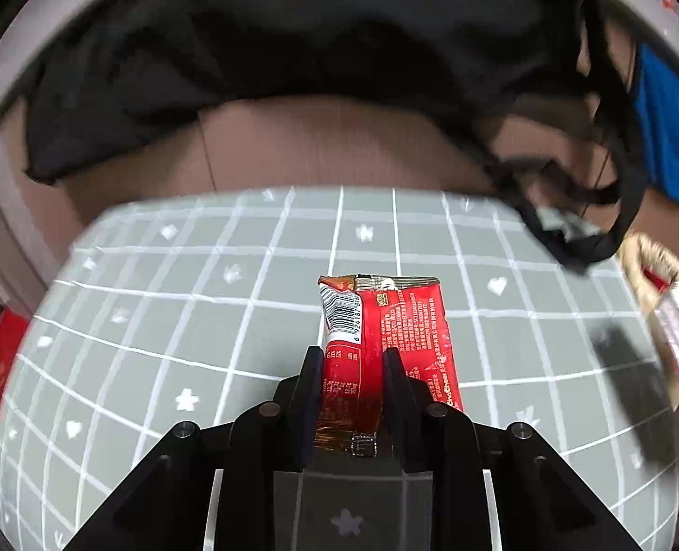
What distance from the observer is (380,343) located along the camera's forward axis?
0.419 feet

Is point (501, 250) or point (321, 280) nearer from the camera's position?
point (321, 280)

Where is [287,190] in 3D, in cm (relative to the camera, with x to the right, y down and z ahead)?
(-5.3, -8.6, 27.5)

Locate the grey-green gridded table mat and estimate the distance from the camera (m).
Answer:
(165, 315), 0.177 m

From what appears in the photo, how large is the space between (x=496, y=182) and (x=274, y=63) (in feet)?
0.752

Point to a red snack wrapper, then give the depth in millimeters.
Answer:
(388, 334), 131 millimeters

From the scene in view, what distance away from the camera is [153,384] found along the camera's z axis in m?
0.140

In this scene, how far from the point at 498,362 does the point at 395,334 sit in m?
0.072

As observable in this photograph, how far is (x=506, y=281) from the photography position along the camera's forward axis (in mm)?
186

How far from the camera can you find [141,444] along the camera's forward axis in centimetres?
11.2

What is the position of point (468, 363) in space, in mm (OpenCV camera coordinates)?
(74, 51, 147)

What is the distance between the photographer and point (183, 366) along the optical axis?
150 millimetres

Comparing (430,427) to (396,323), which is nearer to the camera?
(430,427)

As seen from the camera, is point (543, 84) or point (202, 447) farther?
point (543, 84)

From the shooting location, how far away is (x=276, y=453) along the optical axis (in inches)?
2.66

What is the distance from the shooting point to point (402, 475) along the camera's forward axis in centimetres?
10.7

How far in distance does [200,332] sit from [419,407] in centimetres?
14.5

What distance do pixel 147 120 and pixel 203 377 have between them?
0.786 feet

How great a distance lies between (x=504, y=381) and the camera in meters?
0.135
